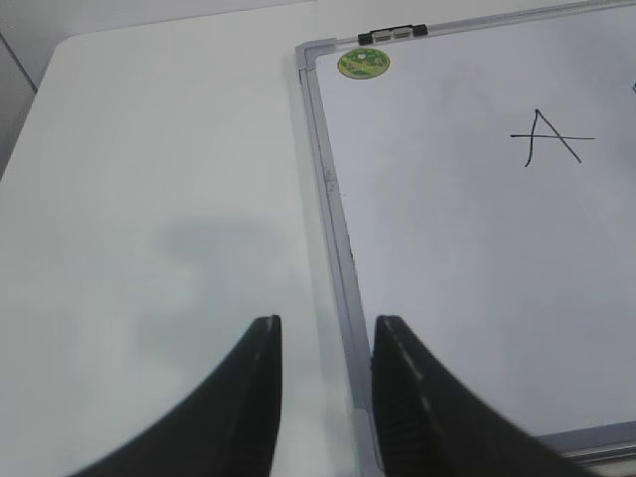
Of the spot at pixel (x=63, y=315) and the spot at pixel (x=294, y=43), the camera is closer to the spot at pixel (x=63, y=315).
Looking through the camera, the spot at pixel (x=605, y=417) is about 11 inches away.
The spot at pixel (x=292, y=404) and the spot at pixel (x=490, y=289) are 6 inches apart.
